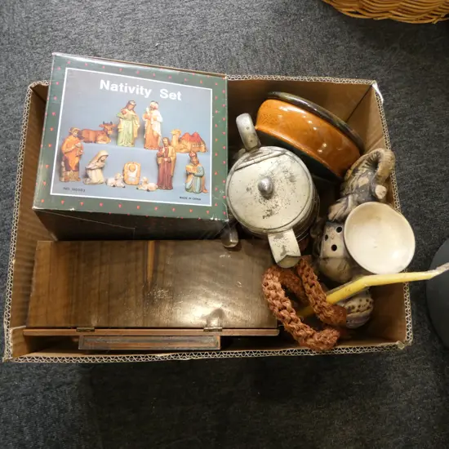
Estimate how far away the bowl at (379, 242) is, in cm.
47.2
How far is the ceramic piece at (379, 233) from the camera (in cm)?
47.2
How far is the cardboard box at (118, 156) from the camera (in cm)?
52.4
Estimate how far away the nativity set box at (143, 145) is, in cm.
52.4
